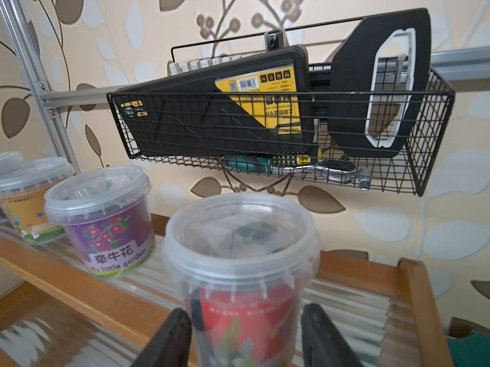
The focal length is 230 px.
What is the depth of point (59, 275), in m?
0.185
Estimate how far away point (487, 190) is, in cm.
31.7
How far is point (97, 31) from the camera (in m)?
0.489
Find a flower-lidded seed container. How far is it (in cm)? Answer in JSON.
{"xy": [96, 202], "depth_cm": 15.3}
